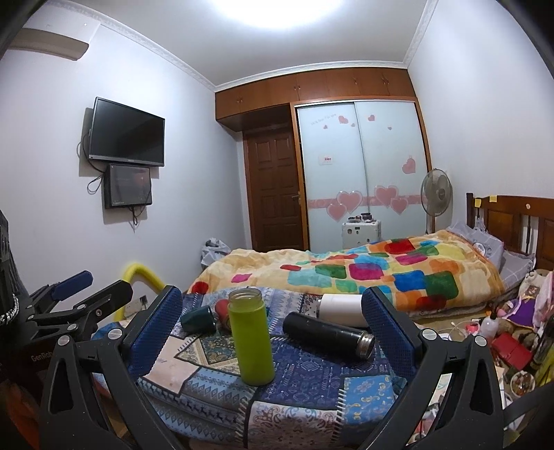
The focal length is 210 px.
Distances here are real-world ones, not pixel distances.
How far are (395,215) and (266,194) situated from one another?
6.028 feet

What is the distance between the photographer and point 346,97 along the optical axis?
79.19 inches

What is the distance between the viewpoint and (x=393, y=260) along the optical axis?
970 mm

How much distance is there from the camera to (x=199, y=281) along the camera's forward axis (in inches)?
39.49

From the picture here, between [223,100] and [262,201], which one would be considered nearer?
[223,100]

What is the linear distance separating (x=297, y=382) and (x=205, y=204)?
2.199 meters

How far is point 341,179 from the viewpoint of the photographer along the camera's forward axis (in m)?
2.224

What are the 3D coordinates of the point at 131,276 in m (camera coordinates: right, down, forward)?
(-0.968, 0.323, 1.232)

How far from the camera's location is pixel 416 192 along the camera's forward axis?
6.397ft

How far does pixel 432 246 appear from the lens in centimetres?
93.5

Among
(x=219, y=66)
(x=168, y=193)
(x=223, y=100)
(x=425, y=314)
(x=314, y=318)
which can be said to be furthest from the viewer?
(x=223, y=100)

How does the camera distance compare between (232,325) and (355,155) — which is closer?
(232,325)

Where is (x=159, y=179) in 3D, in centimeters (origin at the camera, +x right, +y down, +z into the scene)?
(-94.7, -42.1, 160.3)

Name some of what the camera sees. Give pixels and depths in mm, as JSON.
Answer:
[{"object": "black flask", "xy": [329, 334], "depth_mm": 380}]

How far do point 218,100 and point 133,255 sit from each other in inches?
89.48

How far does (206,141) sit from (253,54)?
3.865 feet

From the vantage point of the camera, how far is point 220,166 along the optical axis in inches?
104.84

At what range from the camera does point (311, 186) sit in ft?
7.680
